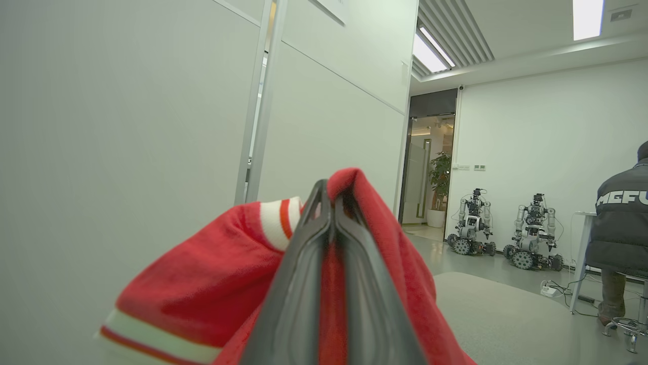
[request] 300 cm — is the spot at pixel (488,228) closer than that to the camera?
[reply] Nope.
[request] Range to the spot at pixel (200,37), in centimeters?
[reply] 71.9 cm.
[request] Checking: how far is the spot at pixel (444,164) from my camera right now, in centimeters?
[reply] 463.5 cm.
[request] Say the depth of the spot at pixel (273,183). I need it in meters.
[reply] 0.930 m.
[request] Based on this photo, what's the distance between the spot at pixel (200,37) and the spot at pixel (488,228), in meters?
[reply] 4.152 m.
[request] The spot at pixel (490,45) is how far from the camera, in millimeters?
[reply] 3116 mm.
